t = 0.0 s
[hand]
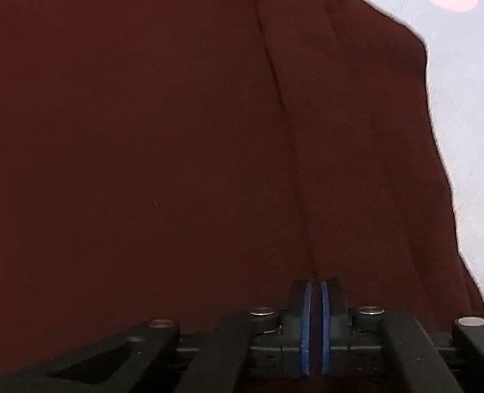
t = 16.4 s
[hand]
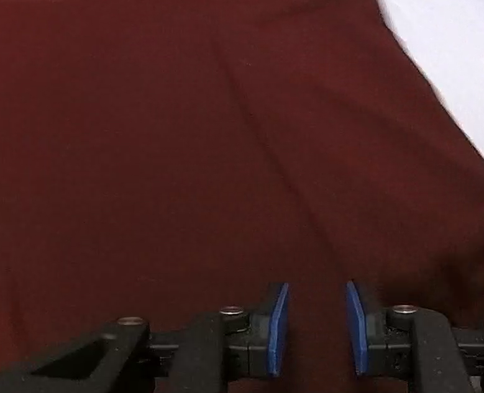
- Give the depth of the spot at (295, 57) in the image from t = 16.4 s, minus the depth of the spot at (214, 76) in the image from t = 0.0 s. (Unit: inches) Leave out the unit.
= 2.3
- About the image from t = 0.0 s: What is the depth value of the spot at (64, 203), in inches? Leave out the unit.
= 7.6
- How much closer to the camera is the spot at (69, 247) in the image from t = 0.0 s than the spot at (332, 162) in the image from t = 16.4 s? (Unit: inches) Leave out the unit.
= 2.1
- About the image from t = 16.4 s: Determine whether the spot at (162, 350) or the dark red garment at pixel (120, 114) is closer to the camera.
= spot at (162, 350)
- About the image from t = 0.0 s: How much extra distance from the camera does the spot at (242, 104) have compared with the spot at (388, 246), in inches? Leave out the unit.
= 1.3
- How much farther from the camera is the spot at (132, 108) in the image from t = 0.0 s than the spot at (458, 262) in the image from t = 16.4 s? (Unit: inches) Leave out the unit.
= 1.1
